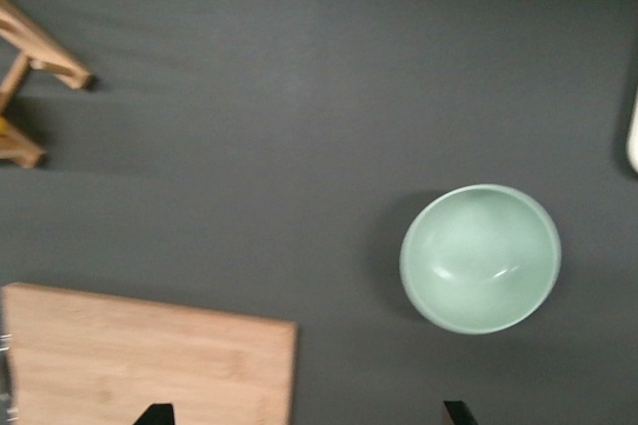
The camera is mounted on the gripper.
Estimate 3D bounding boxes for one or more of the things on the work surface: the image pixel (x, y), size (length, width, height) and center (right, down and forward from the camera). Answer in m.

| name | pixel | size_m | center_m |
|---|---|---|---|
| light green bowl | [477, 259] | [0.138, 0.129, 0.051] | [0.147, 0.042, 0.424] |

